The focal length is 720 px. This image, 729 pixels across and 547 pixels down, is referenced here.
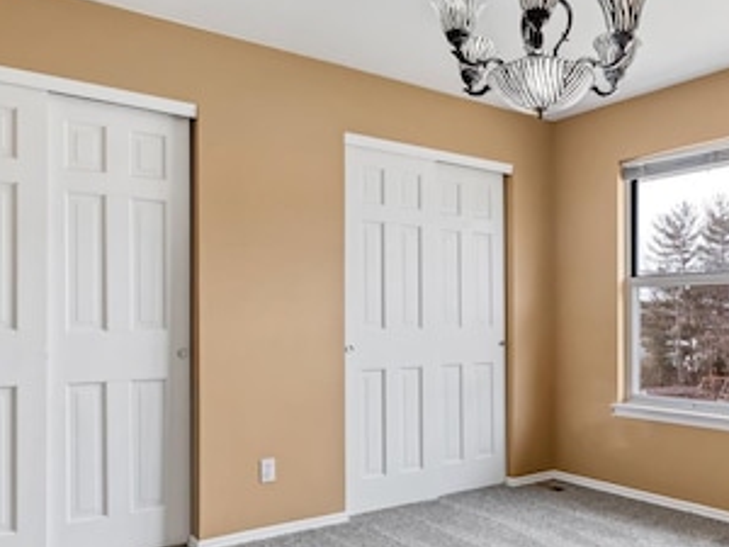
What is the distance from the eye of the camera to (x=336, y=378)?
13.5ft

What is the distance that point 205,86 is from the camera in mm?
3892

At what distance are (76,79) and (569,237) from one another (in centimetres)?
299

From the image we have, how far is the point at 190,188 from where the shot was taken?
154 inches

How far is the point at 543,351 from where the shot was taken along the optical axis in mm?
4903

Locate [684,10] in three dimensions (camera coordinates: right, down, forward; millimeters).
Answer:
(1458, -1201, 3142)

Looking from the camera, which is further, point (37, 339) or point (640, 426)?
point (640, 426)

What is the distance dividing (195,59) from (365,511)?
2.57 metres

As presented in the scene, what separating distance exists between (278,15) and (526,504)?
2963 mm

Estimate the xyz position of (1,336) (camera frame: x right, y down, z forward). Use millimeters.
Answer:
(-1491, 289, 3427)

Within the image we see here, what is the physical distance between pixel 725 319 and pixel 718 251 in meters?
0.40

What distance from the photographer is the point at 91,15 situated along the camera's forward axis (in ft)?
12.0

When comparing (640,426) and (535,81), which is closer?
(535,81)

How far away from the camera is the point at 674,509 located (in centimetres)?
385

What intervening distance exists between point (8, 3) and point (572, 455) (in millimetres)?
3918

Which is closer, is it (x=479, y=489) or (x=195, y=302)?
(x=195, y=302)

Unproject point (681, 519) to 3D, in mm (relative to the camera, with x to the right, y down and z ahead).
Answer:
(1773, 1382, 3663)

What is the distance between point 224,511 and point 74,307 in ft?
3.94

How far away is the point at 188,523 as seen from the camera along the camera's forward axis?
378 centimetres

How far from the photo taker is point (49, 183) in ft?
11.8

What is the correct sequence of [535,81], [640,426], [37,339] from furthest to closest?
1. [640,426]
2. [37,339]
3. [535,81]

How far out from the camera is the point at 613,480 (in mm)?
4359

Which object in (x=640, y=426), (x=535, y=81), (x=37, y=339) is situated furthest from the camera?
(x=640, y=426)
